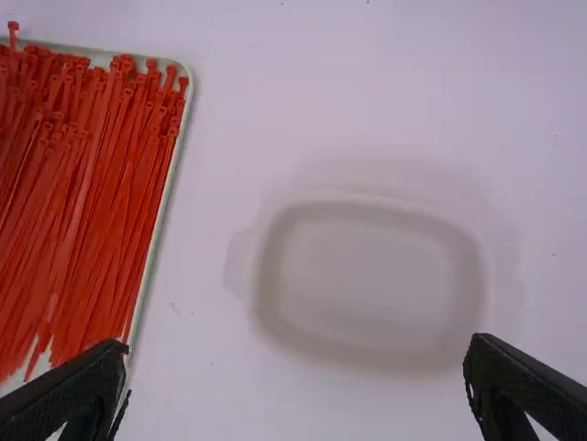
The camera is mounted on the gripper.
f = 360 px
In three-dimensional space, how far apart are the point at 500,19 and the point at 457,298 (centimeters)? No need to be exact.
approximately 28 centimeters
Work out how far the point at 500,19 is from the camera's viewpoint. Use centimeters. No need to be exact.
approximately 35 centimeters
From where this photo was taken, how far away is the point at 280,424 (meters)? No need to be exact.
approximately 0.32 meters
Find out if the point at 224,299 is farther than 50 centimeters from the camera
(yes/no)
no
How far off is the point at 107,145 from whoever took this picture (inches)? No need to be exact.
approximately 14 inches
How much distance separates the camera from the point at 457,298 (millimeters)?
approximately 312 millimeters
